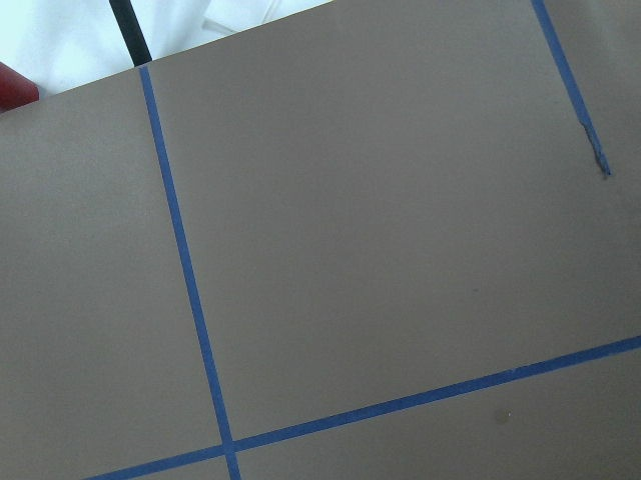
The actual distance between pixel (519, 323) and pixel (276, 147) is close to 284 mm.
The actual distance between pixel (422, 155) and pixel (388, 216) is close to 68 mm.
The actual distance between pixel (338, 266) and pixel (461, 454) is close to 200 mm.
